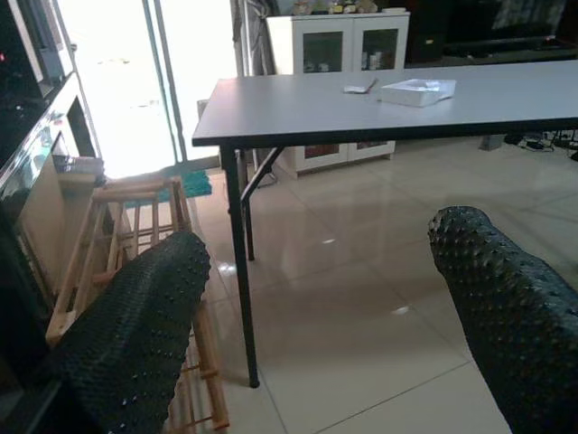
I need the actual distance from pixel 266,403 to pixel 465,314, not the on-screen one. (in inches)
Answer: 38.6
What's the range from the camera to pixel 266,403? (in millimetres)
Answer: 939
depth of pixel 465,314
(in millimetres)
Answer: 84
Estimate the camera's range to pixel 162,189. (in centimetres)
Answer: 100.0
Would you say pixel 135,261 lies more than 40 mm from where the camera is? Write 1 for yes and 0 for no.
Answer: 1
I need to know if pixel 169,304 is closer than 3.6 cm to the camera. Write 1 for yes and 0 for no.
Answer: 0
